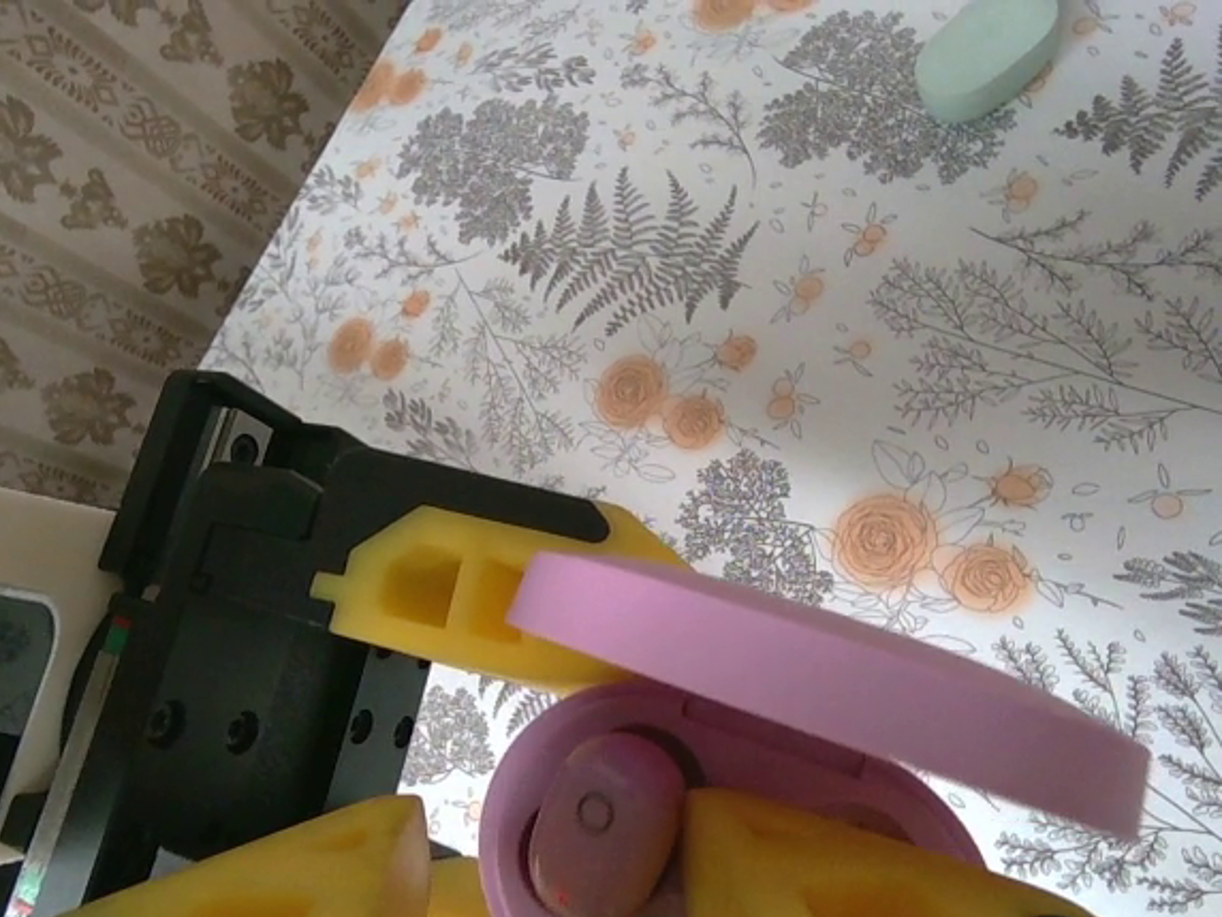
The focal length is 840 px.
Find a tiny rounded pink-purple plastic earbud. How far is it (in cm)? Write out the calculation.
Location: (603, 843)
Endpoints: (544, 804), (669, 854)
Apparent size = √((669 - 544)² + (854 - 804)²) = 135 px
Physical size ≈ 1.5 cm
Distance from the camera = focal length · physical size / apparent size = 840 · 1.5 / 135 = 9.3 cm
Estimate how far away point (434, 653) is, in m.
0.109
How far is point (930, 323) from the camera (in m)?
0.362
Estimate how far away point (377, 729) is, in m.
0.155
